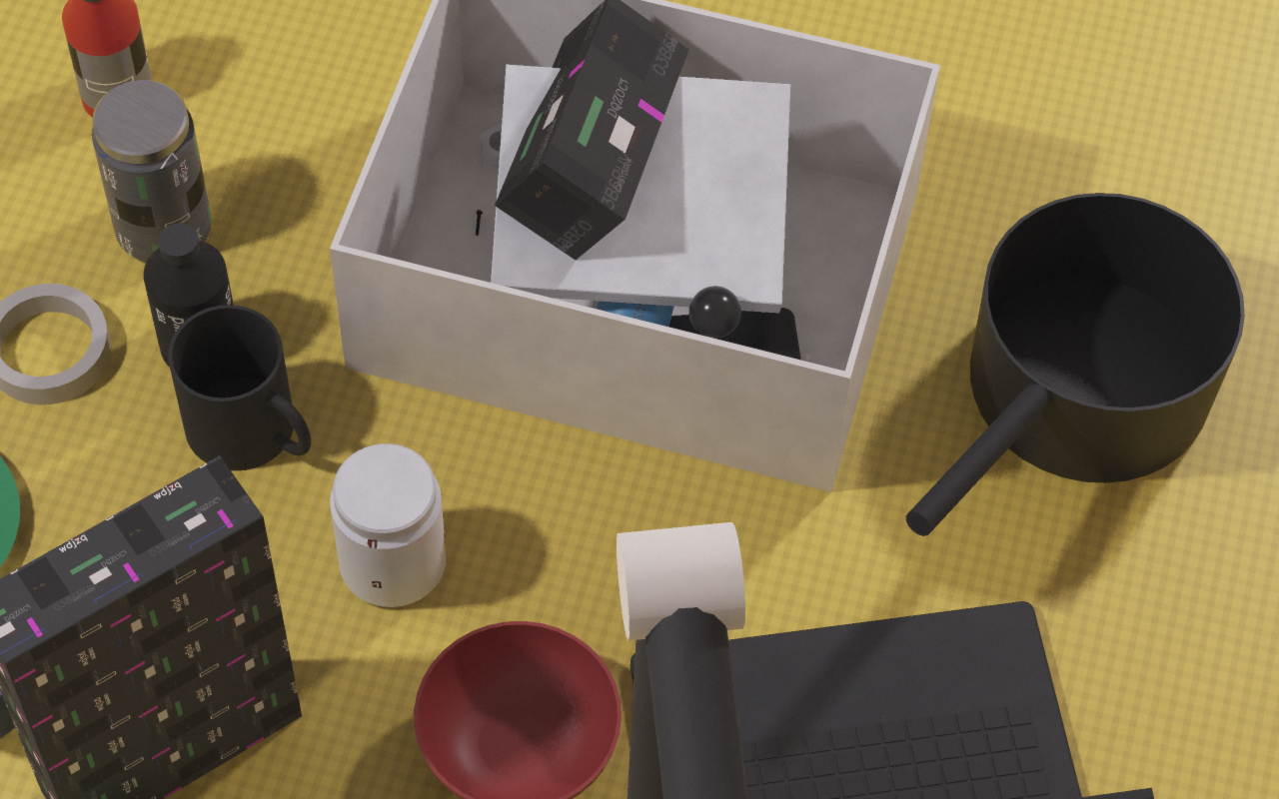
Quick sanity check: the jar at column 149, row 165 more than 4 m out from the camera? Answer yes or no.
no

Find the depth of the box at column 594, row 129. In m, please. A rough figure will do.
approximately 2.1 m

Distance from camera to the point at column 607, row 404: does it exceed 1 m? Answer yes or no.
yes

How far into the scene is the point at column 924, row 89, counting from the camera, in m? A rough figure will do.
approximately 2.2 m

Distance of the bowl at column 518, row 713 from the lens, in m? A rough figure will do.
approximately 2.1 m

